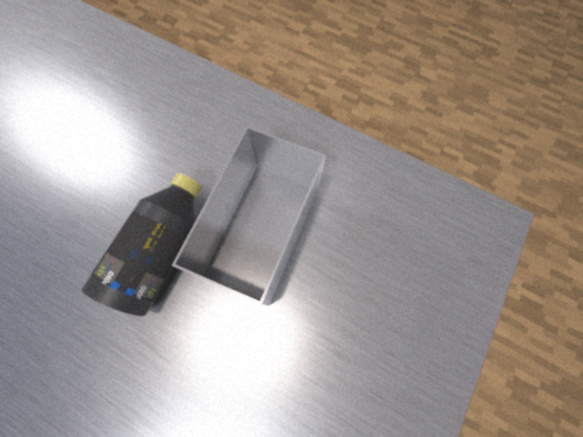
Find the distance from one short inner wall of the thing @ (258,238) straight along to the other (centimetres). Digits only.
14
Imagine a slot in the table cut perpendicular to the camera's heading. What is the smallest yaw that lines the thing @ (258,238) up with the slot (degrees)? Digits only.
67
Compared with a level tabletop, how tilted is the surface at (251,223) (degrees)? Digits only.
0
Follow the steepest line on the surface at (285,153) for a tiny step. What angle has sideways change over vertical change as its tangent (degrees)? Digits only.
0
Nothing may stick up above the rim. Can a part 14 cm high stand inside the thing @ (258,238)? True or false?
false
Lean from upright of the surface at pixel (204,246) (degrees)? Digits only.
0
